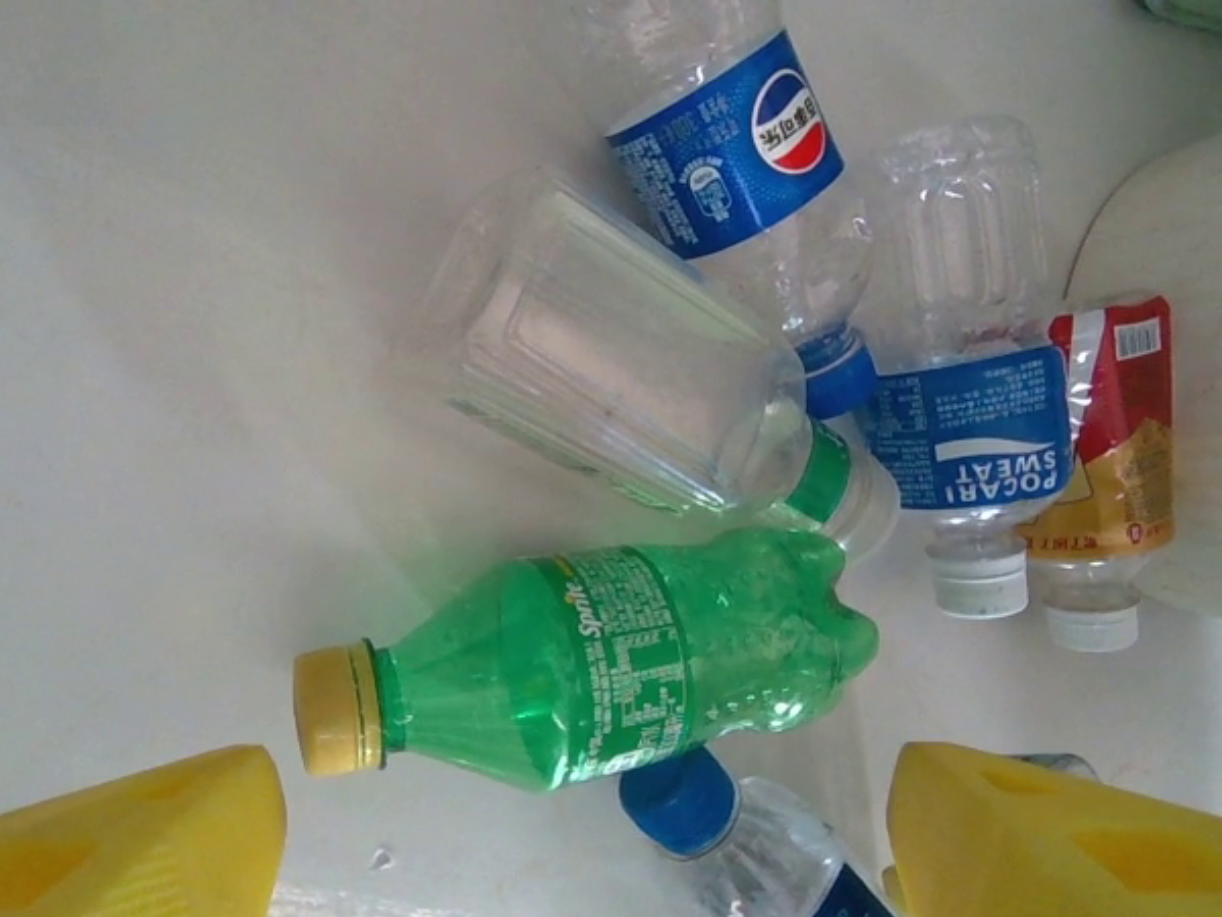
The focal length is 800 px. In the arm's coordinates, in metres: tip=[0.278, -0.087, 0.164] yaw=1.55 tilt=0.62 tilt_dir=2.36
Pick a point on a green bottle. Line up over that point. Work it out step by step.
Green bottle: pixel (612, 663)
Going straight down, the gripper lands at: (355, 606)
Gap right in the picture ≈ 0.051 m
Gap up in the picture ≈ -0.010 m
Picture right, in the arm's axes = (cos(yaw), sin(yaw)) = (cos(1.55), sin(1.55)) = (0.021, 1.000)
Picture up, in the arm's axes = (-sin(yaw), cos(yaw)) = (-1.000, 0.021)
Move = gap right × picture right + gap up × picture up = 0.051 × (0.021, 1.000) + (-0.010) × (-1.000, 0.021) = (0.011, 0.051) m
Goal = tip + move = (0.278, -0.087) + (0.011, 0.051) = (0.289, -0.036) m
Distance to move = √(0.011² + 0.051²) = 0.052 m
Lined up already (within 0.02 m)? 0.052 ≥ 0.02, so no
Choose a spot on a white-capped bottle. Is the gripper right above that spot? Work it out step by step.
White-capped bottle: pixel (978, 439)
Going straight down, the gripper lands at: (355, 606)
Gap right in the picture ≈ 0.181 m
Gap up in the picture ≈ 0.045 m
Picture right, in the arm's axes = (cos(yaw), sin(yaw)) = (cos(1.55), sin(1.55)) = (0.021, 1.000)
Picture up, in the arm's axes = (-sin(yaw), cos(yaw)) = (-1.000, 0.021)
Move = gap right × picture right + gap up × picture up = 0.181 × (0.021, 1.000) + 0.045 × (-1.000, 0.021) = (-0.041, 0.182) m
Goal = tip + move = (0.278, -0.087) + (-0.041, 0.182) = (0.237, 0.095) m
Distance to move = √((-0.041)² + 0.182²) = 0.187 m
Lined up (within 0.02 m)? 0.187 ≥ 0.02, so no
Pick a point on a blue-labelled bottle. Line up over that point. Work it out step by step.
Blue-labelled bottle: pixel (724, 133)
Going straight down, the gripper lands at: (355, 606)
Gap right in the picture ≈ 0.088 m
Gap up in the picture ≈ 0.126 m
Picture right, in the arm's axes = (cos(yaw), sin(yaw)) = (cos(1.55), sin(1.55)) = (0.021, 1.000)
Picture up, in the arm's axes = (-sin(yaw), cos(yaw)) = (-1.000, 0.021)
Move = gap right × picture right + gap up × picture up = 0.088 × (0.021, 1.000) + 0.126 × (-1.000, 0.021) = (-0.124, 0.091) m
Goal = tip + move = (0.278, -0.087) + (-0.124, 0.091) = (0.154, 0.004) m
Distance to move = √((-0.124)² + 0.091²) = 0.154 m
Lined up already (within 0.02 m)? 0.154 ≥ 0.02, so no
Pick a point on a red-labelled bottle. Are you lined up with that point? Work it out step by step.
Red-labelled bottle: pixel (1113, 439)
Going straight down, the gripper lands at: (355, 606)
Gap right in the picture ≈ 0.249 m
Gap up in the picture ≈ 0.045 m
Picture right, in the arm's axes = (cos(yaw), sin(yaw)) = (cos(1.55), sin(1.55)) = (0.021, 1.000)
Picture up, in the arm's axes = (-sin(yaw), cos(yaw)) = (-1.000, 0.021)
Move = gap right × picture right + gap up × picture up = 0.249 × (0.021, 1.000) + 0.045 × (-1.000, 0.021) = (-0.040, 0.250) m
Goal = tip + move = (0.278, -0.087) + (-0.040, 0.250) = (0.238, 0.163) m
Distance to move = √((-0.040)² + 0.250²) = 0.253 m
Lined up (within 0.02 m)? 0.253 ≥ 0.02, so no
